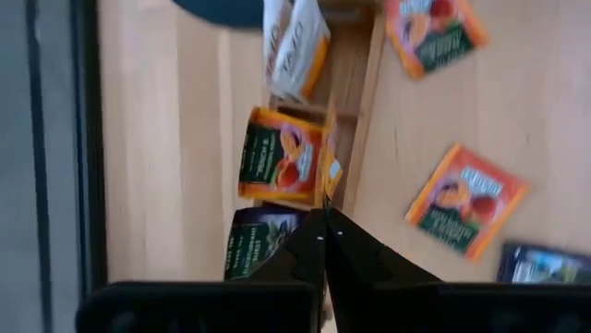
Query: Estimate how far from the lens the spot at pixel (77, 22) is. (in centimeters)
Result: Approx. 32 centimeters
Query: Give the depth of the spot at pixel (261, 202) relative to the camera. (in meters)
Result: Approx. 0.23 meters
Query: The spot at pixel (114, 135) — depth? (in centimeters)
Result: Approx. 33 centimeters
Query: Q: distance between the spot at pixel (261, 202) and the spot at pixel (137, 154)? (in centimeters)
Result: Approx. 18 centimeters
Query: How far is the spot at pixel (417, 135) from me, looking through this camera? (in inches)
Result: Approx. 10 inches
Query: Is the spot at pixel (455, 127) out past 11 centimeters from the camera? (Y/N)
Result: Y
